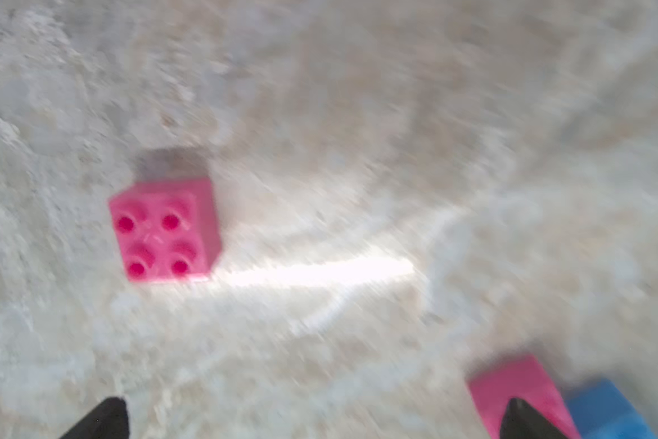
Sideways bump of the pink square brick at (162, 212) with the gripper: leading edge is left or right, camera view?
left
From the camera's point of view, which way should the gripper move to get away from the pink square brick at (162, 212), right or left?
right
